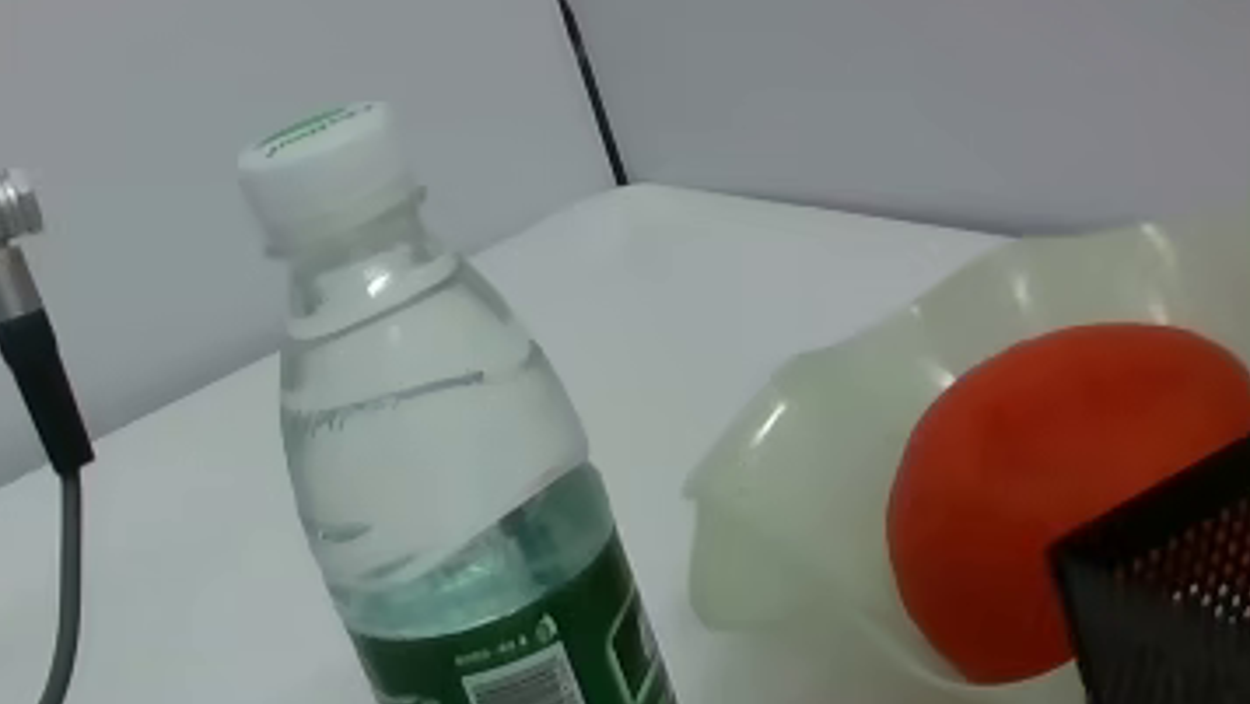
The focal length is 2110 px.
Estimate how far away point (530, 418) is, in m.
0.407
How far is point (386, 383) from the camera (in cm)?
40.0
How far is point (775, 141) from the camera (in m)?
0.840
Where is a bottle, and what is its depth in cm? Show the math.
Pixel: (488, 674)
Edges: (326, 582), (599, 481)
Size in pixels = √((599 - 326)² + (582 - 481)²) = 291 px
Actual size ≈ 5.7 cm
Depth = focal length × actual size / size in pixels = 2110 × 5.7 / 291 = 41.3 cm
